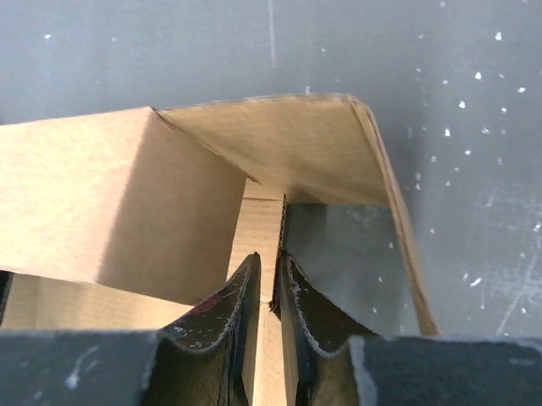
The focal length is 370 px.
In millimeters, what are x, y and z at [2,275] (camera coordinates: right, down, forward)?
(-156, 42, 214)

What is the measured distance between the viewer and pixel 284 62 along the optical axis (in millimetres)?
176

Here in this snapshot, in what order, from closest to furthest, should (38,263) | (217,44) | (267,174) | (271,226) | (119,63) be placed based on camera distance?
(38,263)
(267,174)
(271,226)
(217,44)
(119,63)

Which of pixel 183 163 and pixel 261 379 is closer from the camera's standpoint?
pixel 183 163

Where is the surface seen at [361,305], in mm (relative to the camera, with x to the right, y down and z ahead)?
(40, 46, 162)

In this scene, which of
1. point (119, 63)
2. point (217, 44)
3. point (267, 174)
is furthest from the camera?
point (119, 63)

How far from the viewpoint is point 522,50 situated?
5.26 inches

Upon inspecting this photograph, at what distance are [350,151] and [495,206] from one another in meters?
0.074

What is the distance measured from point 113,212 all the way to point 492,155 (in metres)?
0.134

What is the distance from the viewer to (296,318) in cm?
8.5

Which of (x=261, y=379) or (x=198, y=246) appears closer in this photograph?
(x=198, y=246)

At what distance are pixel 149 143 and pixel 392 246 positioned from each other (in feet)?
0.353

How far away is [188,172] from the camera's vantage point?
10.8 centimetres

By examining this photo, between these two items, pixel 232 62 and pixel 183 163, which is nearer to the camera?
pixel 183 163

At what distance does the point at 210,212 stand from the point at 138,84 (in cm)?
13.7

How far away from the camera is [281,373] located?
0.575 ft

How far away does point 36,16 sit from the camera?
0.257m

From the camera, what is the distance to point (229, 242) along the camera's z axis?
0.125 m

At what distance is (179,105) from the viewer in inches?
8.05

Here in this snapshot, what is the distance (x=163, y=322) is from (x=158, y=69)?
141 mm

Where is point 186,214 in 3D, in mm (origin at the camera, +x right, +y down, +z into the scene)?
(-25, 3, 108)

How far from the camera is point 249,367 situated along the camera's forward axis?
99 mm

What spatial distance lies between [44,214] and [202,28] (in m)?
0.138
